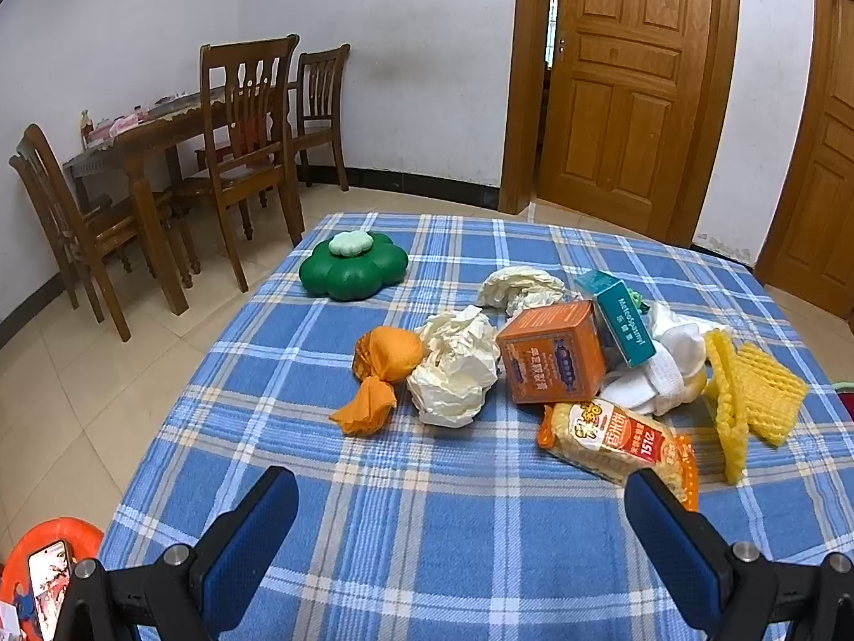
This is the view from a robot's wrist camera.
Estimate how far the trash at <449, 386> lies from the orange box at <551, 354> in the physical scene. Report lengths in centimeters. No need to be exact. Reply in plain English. Around 6 centimetres.
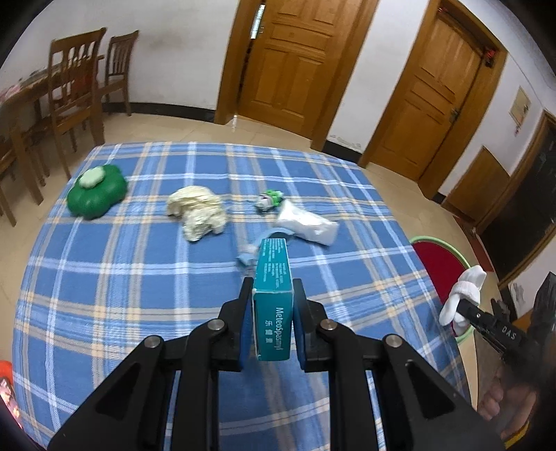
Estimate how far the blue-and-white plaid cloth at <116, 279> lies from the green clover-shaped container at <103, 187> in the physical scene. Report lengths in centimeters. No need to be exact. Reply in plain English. Around 13 centimetres.
